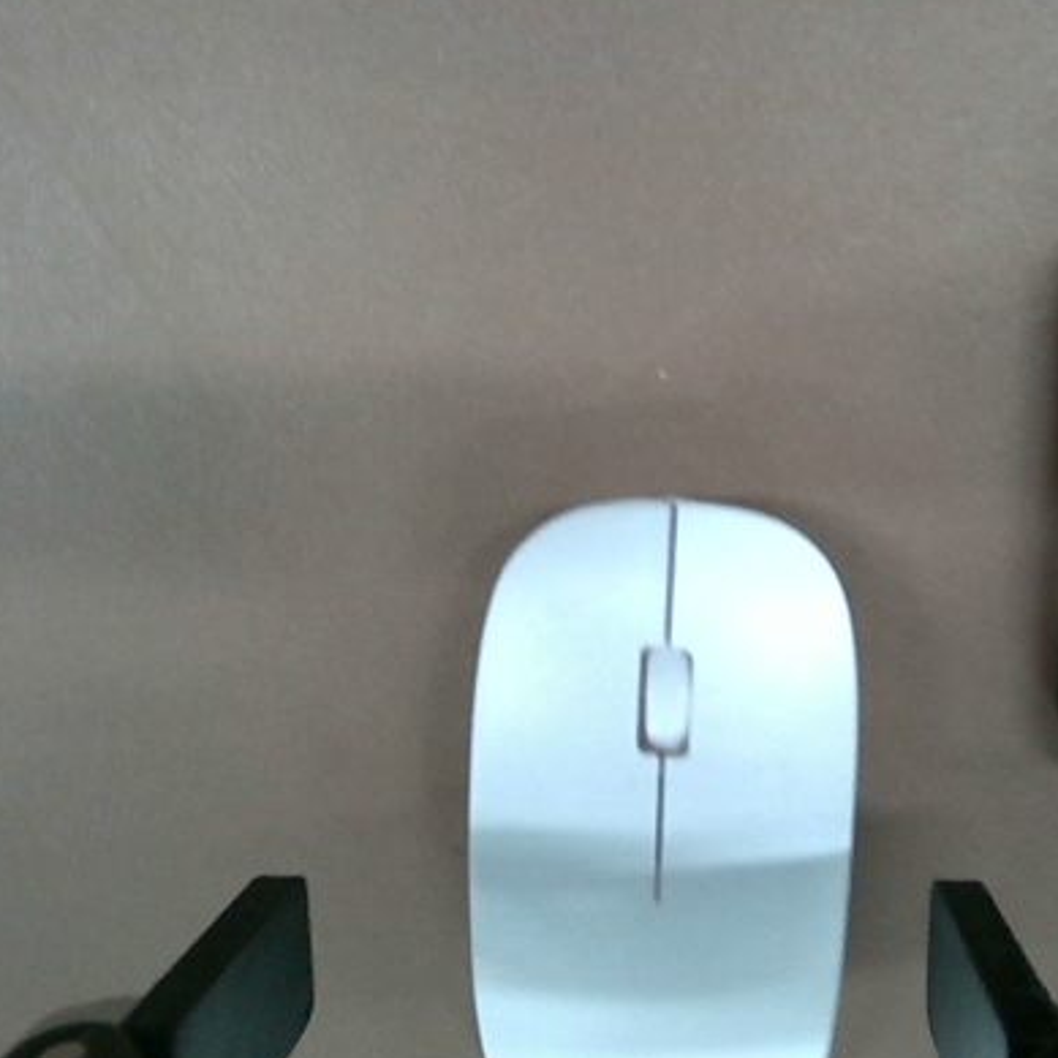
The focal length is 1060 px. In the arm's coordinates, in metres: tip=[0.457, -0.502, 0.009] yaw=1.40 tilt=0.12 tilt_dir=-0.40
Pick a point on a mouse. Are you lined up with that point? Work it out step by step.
Mouse: at (664, 814)
Where the gripper would land: (619, 940)
Offset right in the image ≈ 0.008 m
Offset up in the image ≈ 0.026 m
Image right, in the arm's axes = (cos(yaw), sin(yaw)) = (cos(1.40), sin(1.40)) = (0.170, 0.985)
Image up, in the arm's axes = (-sin(yaw), cos(yaw)) = (-0.985, 0.170)
Move = offset right × image right + offset up × image up = 0.008 × (0.170, 0.985) + 0.026 × (-0.985, 0.170) = (-0.024, 0.012) m
Target = tip + move = (0.457, -0.502) + (-0.024, 0.012) = (0.433, -0.490) m
Distance to move = √((-0.024)² + 0.012²) = 0.027 m
Lined up (within 0.02 m)? 0.027 ≥ 0.02, so no
